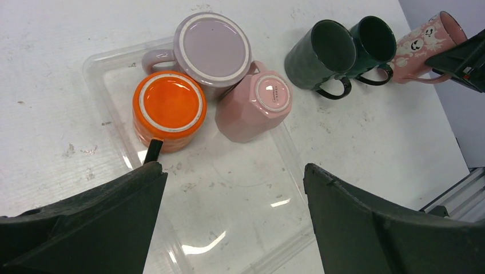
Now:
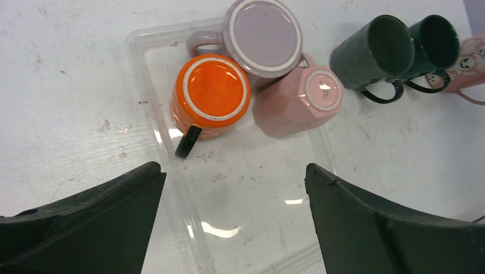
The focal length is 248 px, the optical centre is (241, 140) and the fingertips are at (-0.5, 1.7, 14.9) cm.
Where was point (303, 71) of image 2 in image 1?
[252, 77]
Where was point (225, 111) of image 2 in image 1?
[183, 122]
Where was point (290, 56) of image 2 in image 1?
[240, 65]
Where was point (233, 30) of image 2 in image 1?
[183, 47]
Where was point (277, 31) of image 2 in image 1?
[226, 43]
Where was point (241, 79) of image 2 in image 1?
[195, 90]
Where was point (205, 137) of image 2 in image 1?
[170, 149]
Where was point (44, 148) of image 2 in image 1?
[7, 179]
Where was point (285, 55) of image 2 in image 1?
[235, 64]
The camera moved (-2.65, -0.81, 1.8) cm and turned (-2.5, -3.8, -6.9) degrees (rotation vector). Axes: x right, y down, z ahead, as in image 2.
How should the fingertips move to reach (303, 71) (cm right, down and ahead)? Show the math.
In image 1: (252, 77)
Lens distortion: small
With the camera's turn undone = (252, 77) rotated by (2.5, 3.8, 6.9) degrees = (277, 68)
Shift in x = 277 - 303 = -26 px
Pixels from centre = 277 - 241 = 36 px
Depth = (focal length * move right - pixels from centre * move ahead) / shift = (248 * (-2.65) - 36 * 1.8) / (-26) = (-657.2 - 64.8) / (-26) = -722 / (-26) = 27.8 cm
Right of the camera ≈ 7.1 cm
Down from the camera ≈ -7.8 cm
Offset = (right, down, depth) - fingertips = (7.1, -7.8, 27.8) - (-0.5, 1.7, 14.9) = (7.6, -9.5, 12.9) cm
Is that point where the fingertips would close? no
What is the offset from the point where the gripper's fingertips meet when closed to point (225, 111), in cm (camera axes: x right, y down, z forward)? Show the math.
In image 1: (183, 122)
Lens distortion: small
With the camera's turn undone = (183, 122) rotated by (2.5, 3.8, 6.9) degrees = (203, 106)
Shift in x = 203 - 225 = -22 px
Pixels from centre = 203 - 241 = -38 px
Depth = (focal length * move right - pixels from centre * move ahead) / shift = (248 * (-2.65) - (-38) * 1.8) / (-22) = (-657.2 - (-68.4)) / (-22) = -588.8 / (-22) = 26.8 cm
Right of the camera = (x - centre x) * depth / focal length = (225 - 241) * 26.8 / 248 = -1.7 cm
Down from the camera = (y - centre y) * depth / focal length = (111 - 140) * 26.8 / 248 = -3.1 cm
Offset = (right, down, depth) - fingertips = (-1.7, -3.1, 26.8) - (-0.5, 1.7, 14.9) = (-1.2, -4.8, 11.9) cm
Is that point where the fingertips would close? no
